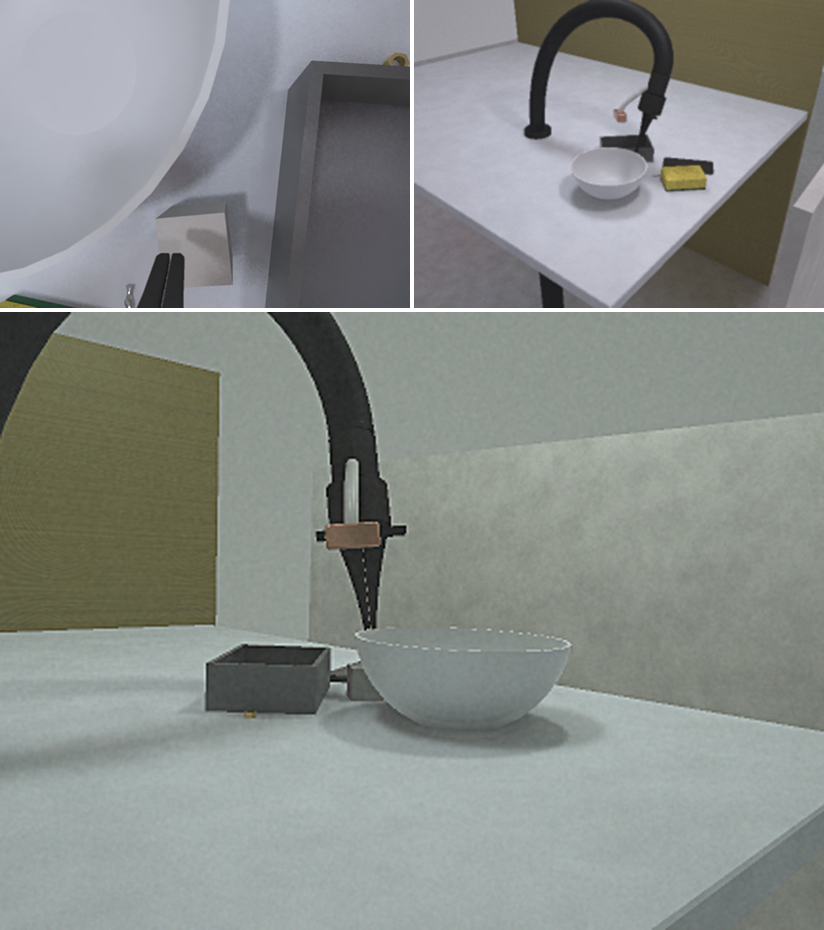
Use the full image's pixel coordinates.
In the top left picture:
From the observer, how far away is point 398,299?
0.13m

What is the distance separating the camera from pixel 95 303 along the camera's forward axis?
0.16 m

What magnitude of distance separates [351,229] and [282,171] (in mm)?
50

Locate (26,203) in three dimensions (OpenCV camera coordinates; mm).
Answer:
(-91, 25, 127)

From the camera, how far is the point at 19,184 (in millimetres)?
137

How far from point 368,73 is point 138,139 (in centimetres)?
11.1

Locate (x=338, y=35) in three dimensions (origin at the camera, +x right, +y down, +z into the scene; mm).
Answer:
(76, -68, 143)

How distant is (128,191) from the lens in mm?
104

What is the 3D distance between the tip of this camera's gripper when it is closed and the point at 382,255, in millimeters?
117

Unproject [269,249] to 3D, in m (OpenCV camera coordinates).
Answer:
(0.037, 0.056, 0.145)

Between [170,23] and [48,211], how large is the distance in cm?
11.4

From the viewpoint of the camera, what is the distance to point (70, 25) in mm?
157

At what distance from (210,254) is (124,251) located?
0.220ft

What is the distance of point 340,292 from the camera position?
0.14 meters

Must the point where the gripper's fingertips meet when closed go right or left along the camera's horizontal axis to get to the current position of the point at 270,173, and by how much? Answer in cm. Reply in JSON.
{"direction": "right", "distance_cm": 5.1}

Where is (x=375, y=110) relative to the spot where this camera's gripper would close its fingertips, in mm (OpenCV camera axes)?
(107, -64, 41)

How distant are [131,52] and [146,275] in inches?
5.34

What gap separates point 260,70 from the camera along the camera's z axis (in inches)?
5.81

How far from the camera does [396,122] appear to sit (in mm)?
136

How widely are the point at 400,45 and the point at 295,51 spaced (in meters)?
0.06

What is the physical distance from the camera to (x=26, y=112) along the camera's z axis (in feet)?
0.52
